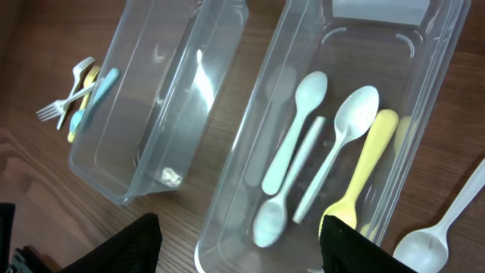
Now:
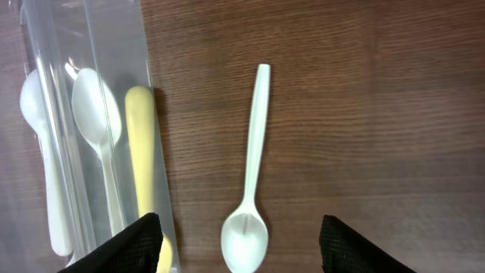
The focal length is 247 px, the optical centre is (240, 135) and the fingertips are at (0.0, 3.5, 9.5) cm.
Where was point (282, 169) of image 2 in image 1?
[482, 218]
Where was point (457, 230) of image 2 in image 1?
out of view
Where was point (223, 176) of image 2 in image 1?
[424, 199]
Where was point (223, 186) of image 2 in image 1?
[420, 207]
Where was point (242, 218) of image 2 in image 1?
[428, 236]
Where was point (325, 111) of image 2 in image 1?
out of view
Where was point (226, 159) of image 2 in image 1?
[434, 189]
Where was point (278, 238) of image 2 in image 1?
[453, 270]
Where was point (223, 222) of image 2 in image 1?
[406, 233]
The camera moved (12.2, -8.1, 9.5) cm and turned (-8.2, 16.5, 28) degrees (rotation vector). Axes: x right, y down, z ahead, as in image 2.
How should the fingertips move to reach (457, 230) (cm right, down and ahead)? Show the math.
Match in image 1: out of view, so can't triangulate
Depth by eye ~ 17.0 cm
Right of the camera ~ 15.1 cm
Down from the camera ~ 6.6 cm
From the fingertips = (right, down, depth) - fingertips = (15.1, 6.6, 17.0) - (0.0, 3.5, 9.5) = (15.1, 3.1, 7.5) cm
Is that point where the fingertips would close? no
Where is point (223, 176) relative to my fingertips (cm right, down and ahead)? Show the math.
Match in image 1: (424, 199)
Lens distortion: small
With the camera's turn undone = (424, 199) rotated by (8.2, -16.5, -28) degrees = (331, 93)
Disparity in x = 331 - 223 = 108 px
Pixels from centre = 331 - 240 = 91 px
Depth = (focal length * move right - pixels from centre * move ahead) / disparity = (247 * 12.2 - 91 * 9.5) / 108 = (3013.4 - 864.5) / 108 = 2148.9 / 108 = 19.9 cm
Right of the camera = (x - centre x) * depth / focal length = (223 - 240) * 19.9 / 247 = -1.4 cm
Down from the camera = (y - centre y) * depth / focal length = (176 - 135) * 19.9 / 247 = 3.3 cm
From the fingertips = (right, down, depth) - fingertips = (-1.4, 3.3, 19.9) - (0.0, 3.5, 9.5) = (-1.4, -0.2, 10.4) cm
Is that point where the fingertips would close? no
